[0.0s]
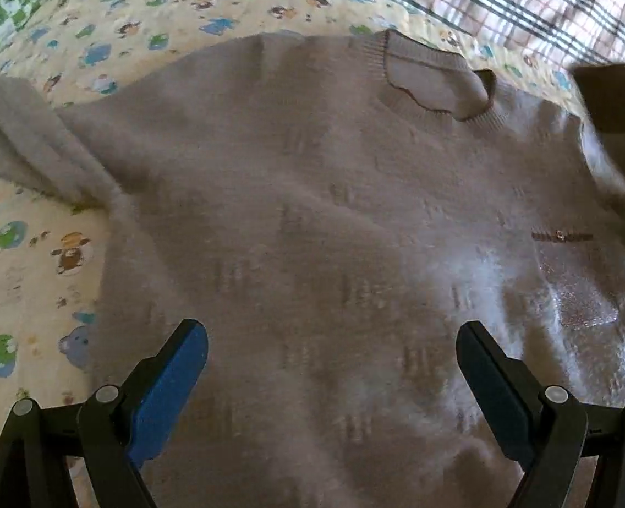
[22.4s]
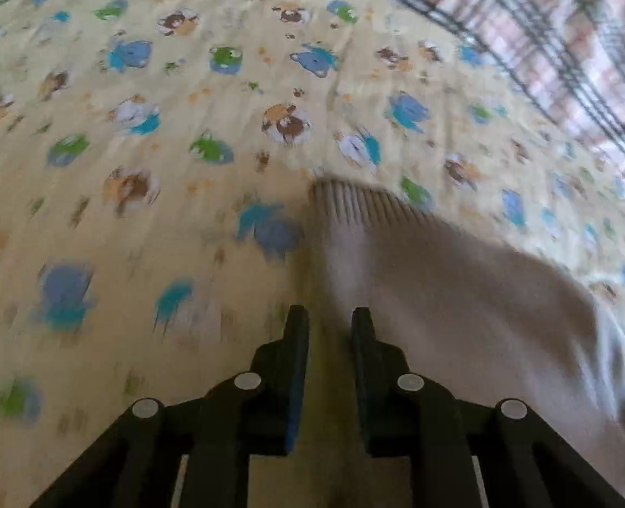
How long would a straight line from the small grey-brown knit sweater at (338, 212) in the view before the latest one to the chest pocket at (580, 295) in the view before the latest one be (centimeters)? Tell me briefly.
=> ~20.2 centimeters
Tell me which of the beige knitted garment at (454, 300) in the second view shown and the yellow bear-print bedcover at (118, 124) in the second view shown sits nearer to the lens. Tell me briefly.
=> Looks like the beige knitted garment.
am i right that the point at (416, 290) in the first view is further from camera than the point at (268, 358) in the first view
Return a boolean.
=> true
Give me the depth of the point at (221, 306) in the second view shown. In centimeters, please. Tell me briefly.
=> Maybe 14.7 centimeters.
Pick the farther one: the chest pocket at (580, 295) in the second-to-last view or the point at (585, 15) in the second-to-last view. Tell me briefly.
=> I think the point at (585, 15) in the second-to-last view.
